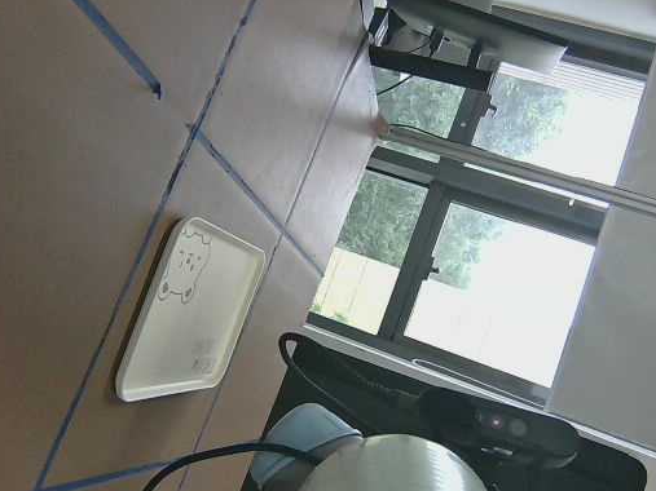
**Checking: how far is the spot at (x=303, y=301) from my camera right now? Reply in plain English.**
Maybe 51.8 in.

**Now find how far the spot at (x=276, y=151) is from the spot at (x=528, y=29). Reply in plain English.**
~19.3 in

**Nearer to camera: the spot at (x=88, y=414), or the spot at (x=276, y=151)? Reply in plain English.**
The spot at (x=88, y=414) is closer to the camera.

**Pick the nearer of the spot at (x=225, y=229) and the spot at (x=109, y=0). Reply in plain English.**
Going with the spot at (x=109, y=0).

